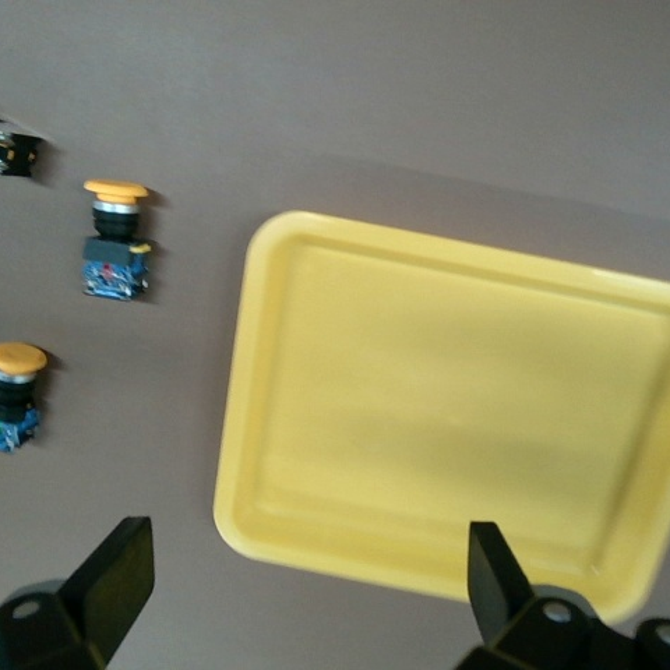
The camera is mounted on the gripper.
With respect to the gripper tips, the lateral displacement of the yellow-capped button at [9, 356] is 23.9 cm to the left.
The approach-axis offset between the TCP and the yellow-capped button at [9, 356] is 23.5 cm.
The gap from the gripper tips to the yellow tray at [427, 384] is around 25.0 cm.
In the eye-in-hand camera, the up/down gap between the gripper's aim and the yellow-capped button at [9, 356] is 1.9 cm up.
